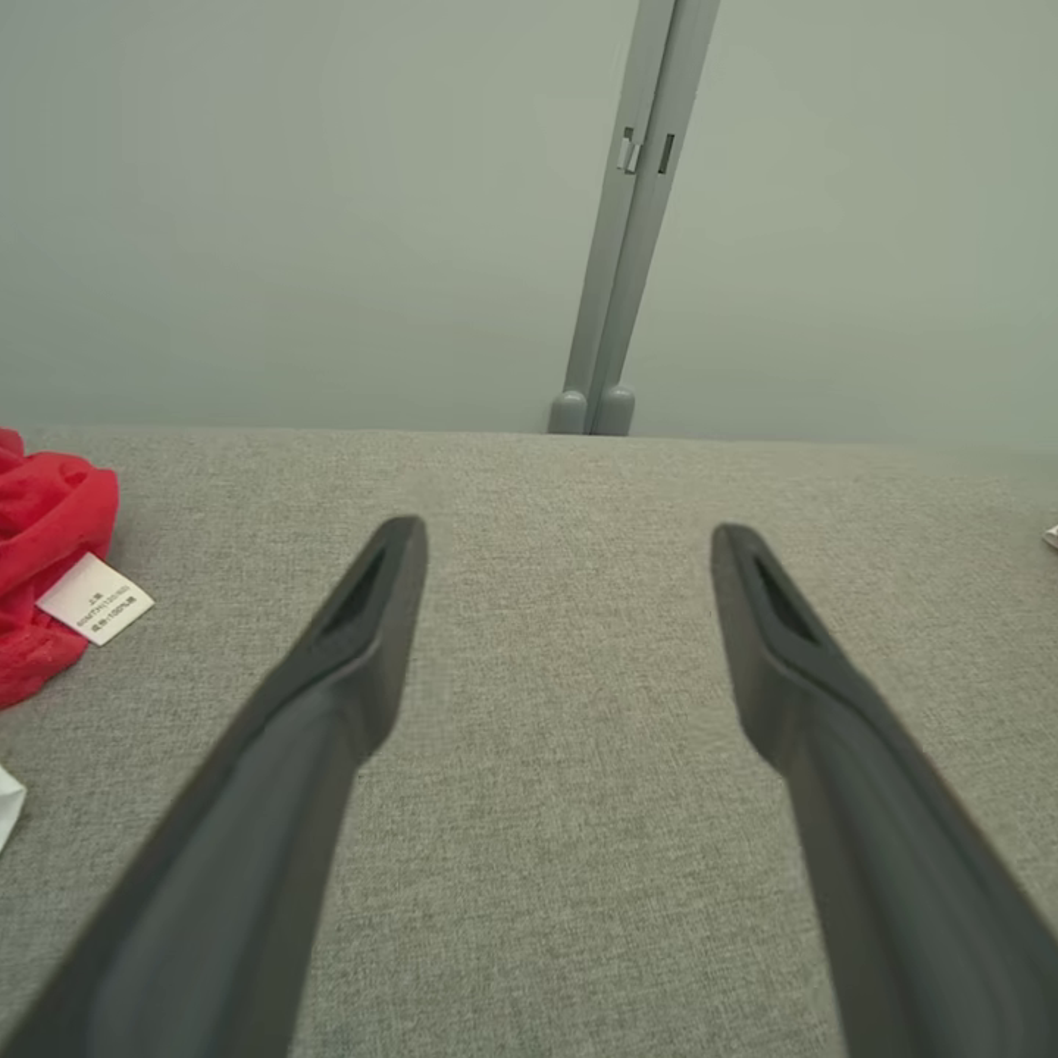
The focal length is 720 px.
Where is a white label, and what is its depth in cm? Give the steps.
Location: (93, 600)
Edges: (61, 578), (127, 624)
Size in pixels = √((127 - 61)² + (624 - 578)²) = 80 px
True size ≈ 2.7 cm
Distance = focal length × true size / size in pixels = 720 × 2.7 / 80 = 24.3 cm
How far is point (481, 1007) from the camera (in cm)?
17.0
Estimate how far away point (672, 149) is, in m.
0.605
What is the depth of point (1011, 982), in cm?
5.4
